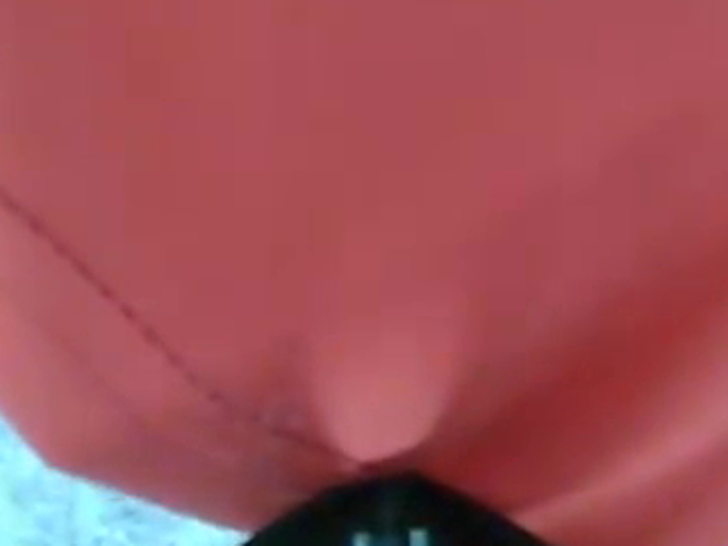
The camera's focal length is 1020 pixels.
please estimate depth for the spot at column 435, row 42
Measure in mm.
96 mm
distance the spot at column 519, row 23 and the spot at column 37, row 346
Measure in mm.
57 mm
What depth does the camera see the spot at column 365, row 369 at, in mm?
115 mm
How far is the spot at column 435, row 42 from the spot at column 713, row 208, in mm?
38 mm
